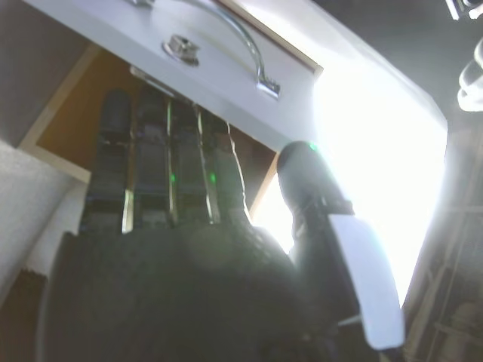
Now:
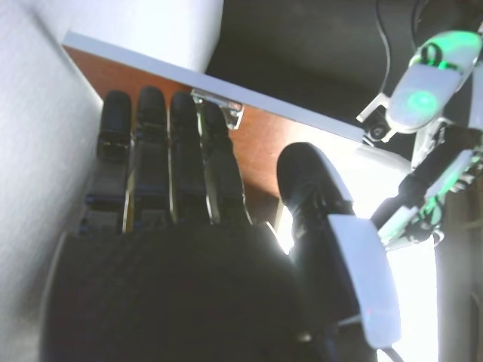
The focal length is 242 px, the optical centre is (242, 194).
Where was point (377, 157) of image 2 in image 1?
[410, 94]
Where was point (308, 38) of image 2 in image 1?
out of view
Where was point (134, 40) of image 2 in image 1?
out of view
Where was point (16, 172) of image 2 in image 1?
out of view
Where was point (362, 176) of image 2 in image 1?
[388, 109]
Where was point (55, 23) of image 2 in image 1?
out of view
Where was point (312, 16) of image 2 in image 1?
out of view
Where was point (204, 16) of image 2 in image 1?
out of view
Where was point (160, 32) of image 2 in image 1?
out of view
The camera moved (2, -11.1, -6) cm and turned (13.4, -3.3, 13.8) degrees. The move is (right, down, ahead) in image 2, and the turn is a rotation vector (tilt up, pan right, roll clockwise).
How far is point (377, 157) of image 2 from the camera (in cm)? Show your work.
In image 1: (410, 94)
Lens distortion: too large to triangulate
Depth by eye ~ 70.5 cm
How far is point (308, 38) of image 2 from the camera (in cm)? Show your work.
In image 1: out of view, so can't triangulate
Depth by eye ~ 66.9 cm
